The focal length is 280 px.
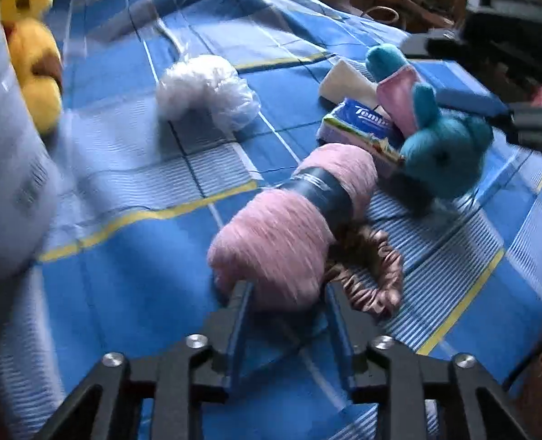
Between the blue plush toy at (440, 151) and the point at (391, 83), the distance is 7.6 centimeters.
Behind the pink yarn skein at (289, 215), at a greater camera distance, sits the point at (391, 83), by 6.5 centimeters.
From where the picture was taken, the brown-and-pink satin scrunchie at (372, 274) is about 17.1 centimeters away.
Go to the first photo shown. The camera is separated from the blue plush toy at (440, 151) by 17.6 centimeters.
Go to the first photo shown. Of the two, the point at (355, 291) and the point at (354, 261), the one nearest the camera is the point at (355, 291).
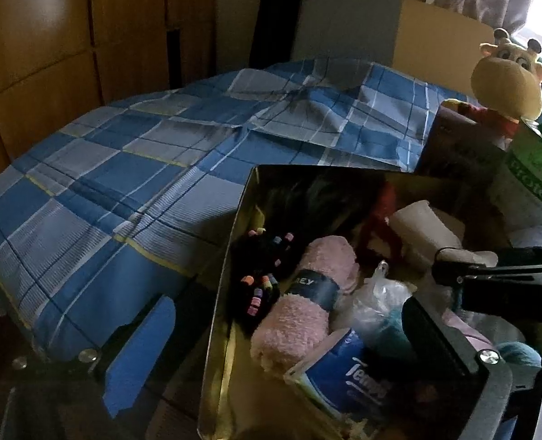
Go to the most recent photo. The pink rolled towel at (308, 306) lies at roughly 19.2 centimeters from the camera.
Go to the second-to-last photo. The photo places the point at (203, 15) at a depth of 35.8 centimeters.
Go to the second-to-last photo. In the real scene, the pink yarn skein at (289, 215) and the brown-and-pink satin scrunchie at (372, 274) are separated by 7.5 centimeters, point to point.
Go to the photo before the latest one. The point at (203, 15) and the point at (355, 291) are 45.7 centimeters apart.
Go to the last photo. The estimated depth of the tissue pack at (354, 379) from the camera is 14.4 centimeters.
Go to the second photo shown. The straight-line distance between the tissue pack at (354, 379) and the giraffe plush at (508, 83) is 36.0 centimeters.
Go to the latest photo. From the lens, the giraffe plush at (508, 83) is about 21.6 centimeters away.
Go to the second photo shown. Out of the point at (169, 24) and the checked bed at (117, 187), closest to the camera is the checked bed at (117, 187).
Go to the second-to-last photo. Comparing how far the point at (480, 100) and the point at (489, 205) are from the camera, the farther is the point at (489, 205).
